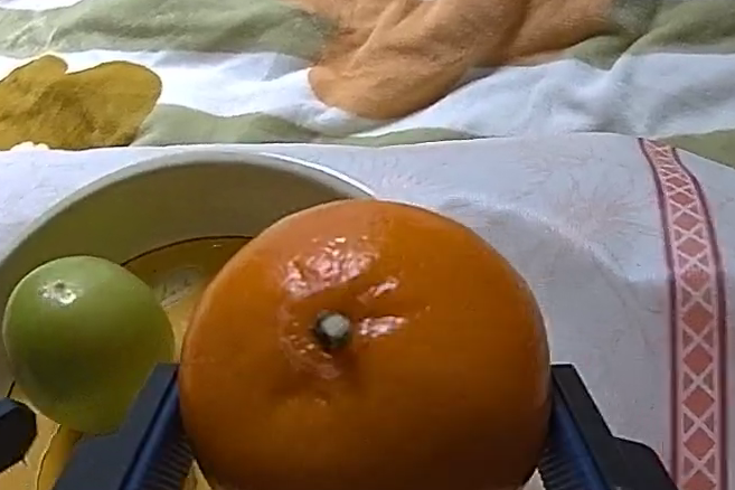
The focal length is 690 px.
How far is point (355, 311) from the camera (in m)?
0.089
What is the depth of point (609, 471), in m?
0.082
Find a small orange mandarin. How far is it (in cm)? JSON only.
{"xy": [361, 360], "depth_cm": 8.5}
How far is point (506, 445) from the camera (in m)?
0.089
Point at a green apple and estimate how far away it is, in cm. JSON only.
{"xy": [88, 330], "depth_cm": 17.5}
